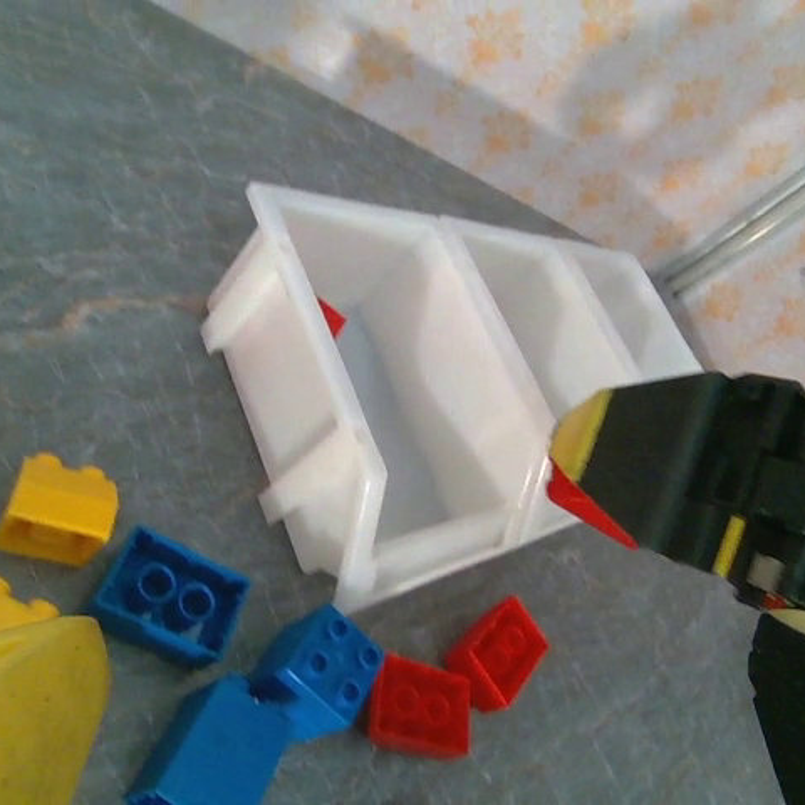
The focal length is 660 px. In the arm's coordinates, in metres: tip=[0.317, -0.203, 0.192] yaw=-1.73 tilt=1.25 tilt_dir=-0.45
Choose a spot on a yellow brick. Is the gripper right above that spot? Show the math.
Yellow brick: pixel (57, 508)
Where the gripper would land: (60, 803)
Error right in the image ≈ -0.035 m
Error up in the image ≈ 0.076 m
Image right, in the arm's axes = (cos(yaw), sin(yaw)) = (cos(-1.73), sin(-1.73)) = (-0.159, -0.987)
Image up, in the arm's axes = (-sin(yaw), cos(yaw)) = (0.987, -0.159)
Move = error right * image right + error up * image up = -0.035 * (-0.159, -0.987) + 0.076 * (0.987, -0.159) = (0.081, 0.022) m
New position = tip + move = (0.317, -0.203) + (0.081, 0.022) = (0.398, -0.181) m
Length of the move = sqrt(0.081^2 + 0.022^2) = 0.084 m
Lined up (within 0.02 m)? 0.084 >= 0.02, so no
